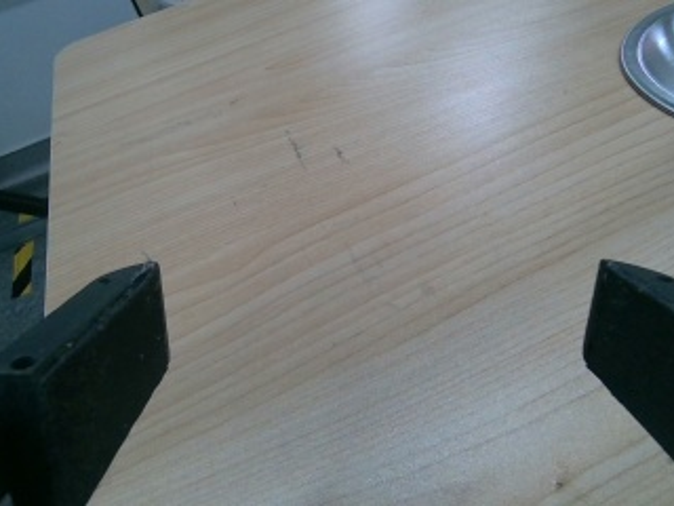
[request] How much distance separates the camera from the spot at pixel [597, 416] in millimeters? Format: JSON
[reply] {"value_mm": 154}
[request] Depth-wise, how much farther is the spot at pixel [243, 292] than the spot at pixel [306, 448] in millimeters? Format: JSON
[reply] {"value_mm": 46}
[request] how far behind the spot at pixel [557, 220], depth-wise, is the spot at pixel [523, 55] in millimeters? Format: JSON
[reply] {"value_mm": 78}
